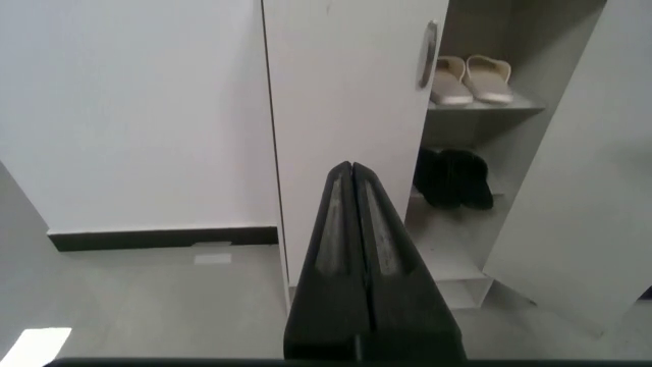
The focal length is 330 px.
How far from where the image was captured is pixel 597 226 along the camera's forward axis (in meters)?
0.606

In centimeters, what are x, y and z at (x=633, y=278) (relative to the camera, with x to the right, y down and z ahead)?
(56.1, 16.6, 59.9)

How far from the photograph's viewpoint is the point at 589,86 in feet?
1.751

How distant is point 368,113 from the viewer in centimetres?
55.0

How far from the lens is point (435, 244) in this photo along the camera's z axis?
91.0 centimetres

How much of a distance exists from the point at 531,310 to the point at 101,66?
4.044ft

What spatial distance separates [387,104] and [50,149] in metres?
0.840

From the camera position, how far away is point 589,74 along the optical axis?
1.728ft

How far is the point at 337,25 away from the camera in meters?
0.466

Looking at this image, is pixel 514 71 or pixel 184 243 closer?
pixel 514 71

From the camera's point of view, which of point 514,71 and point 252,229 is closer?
point 514,71

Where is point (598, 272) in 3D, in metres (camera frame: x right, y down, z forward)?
(0.531, 0.165, 0.638)

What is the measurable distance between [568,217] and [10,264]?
4.801ft

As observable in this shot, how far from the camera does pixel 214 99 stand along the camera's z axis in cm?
78.2

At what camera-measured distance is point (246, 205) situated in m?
0.983

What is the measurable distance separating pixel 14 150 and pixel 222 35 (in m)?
0.611

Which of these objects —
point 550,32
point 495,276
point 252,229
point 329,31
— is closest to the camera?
point 329,31

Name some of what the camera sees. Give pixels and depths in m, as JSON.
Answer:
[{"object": "closed door", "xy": [344, 92], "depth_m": 0.525}, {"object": "open door", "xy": [601, 173], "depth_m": 0.569}, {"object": "cabinet", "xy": [451, 250], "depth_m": 0.896}]
